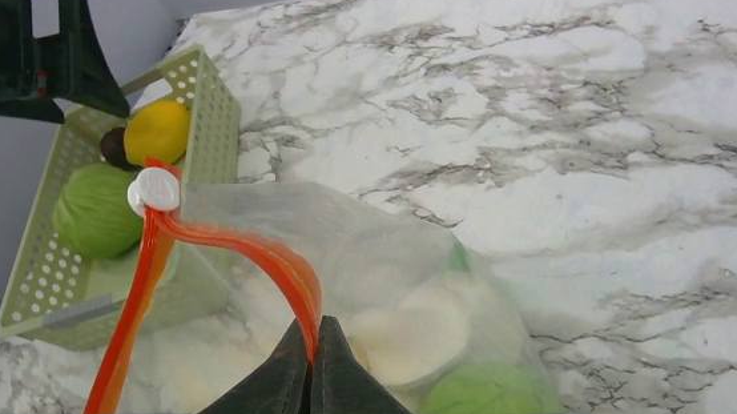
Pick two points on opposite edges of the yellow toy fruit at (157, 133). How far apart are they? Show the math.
Actual span ≈ 6.6 cm
Edges: (157, 101), (157, 159)
Apparent span = 159 − 101 = 58 px
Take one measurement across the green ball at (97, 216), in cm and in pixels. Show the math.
Actual span ≈ 9.5 cm
Edges: (97, 164), (97, 257)
Apparent span = 257 − 164 = 93 px
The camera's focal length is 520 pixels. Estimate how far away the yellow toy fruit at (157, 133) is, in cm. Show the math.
Depth = focal length × actual span ÷ apparent span = 520 × 6.6 ÷ 58 = 59.2 cm
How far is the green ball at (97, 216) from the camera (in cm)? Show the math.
Depth = focal length × actual span ÷ apparent span = 520 × 9.5 ÷ 93 = 53.1 cm
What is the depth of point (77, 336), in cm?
48.5
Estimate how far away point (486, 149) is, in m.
0.431
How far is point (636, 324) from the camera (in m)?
0.321
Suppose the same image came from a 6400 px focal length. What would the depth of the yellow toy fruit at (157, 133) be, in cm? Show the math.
Depth = focal length × actual span ÷ apparent span = 6400 × 6.6 ÷ 58 = 728.3 cm
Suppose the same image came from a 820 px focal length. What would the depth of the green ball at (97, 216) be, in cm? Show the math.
Depth = focal length × actual span ÷ apparent span = 820 × 9.5 ÷ 93 = 83.8 cm
